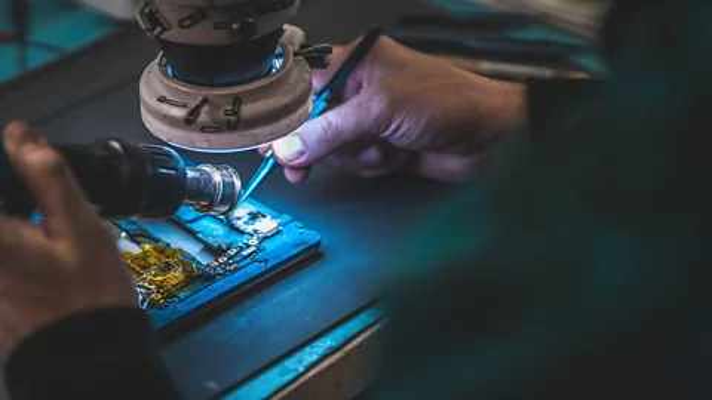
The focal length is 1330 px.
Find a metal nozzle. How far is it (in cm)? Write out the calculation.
Position in the image: (212, 188)
Edges: (186, 185), (241, 191)
Size in pixels = √((241 - 186)² + (191 - 185)²) = 55 px
True size ≈ 2.5 cm
Distance = focal length · true size / size in pixels = 1330 · 2.5 / 55 = 60.5 cm
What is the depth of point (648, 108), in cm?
42.8
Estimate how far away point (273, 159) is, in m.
0.69
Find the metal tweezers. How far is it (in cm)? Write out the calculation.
Position in the image: (318, 104)
Edges: (239, 203), (380, 28)
Size in pixels = √((380 - 239)² + (203 - 28)²) = 225 px
True size ≈ 12.0 cm
Distance = focal length · true size / size in pixels = 1330 · 12.0 / 225 = 70.9 cm
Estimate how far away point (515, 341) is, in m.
0.44
